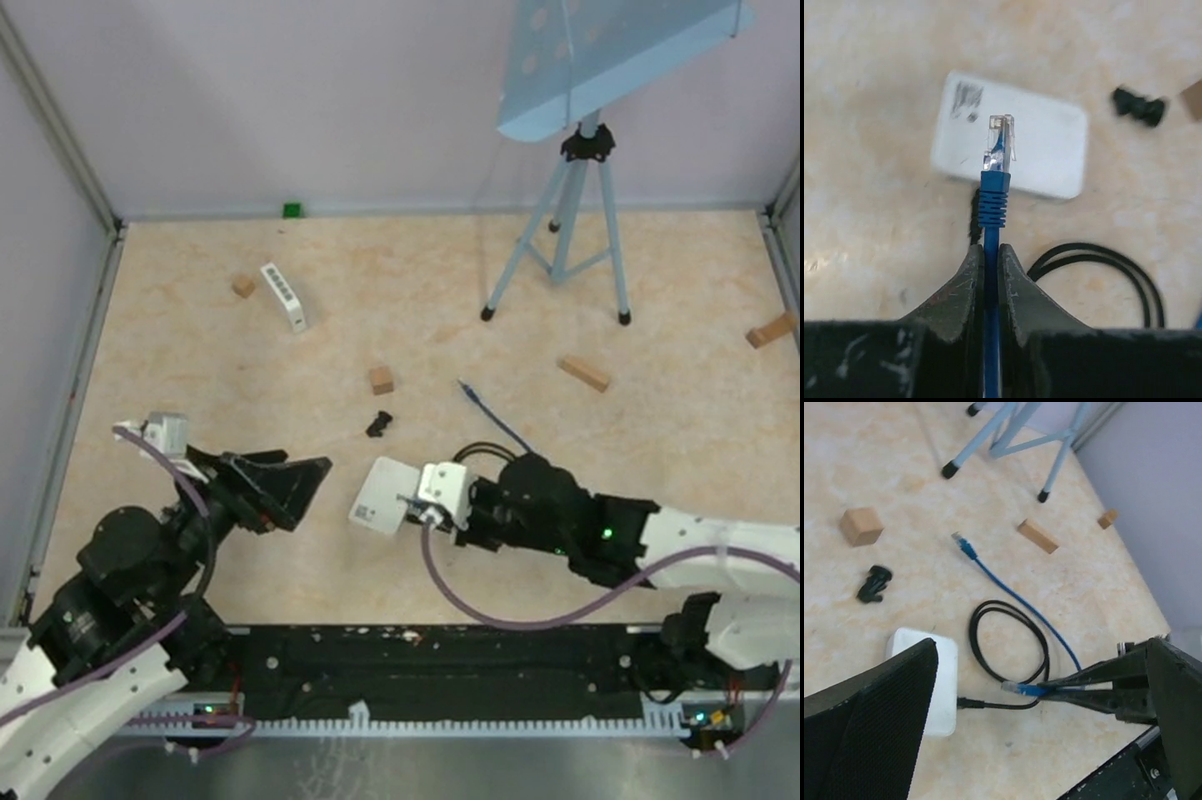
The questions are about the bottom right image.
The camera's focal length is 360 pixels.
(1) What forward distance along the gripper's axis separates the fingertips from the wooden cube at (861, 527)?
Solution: 221 millimetres
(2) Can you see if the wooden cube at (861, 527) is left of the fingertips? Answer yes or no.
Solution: yes
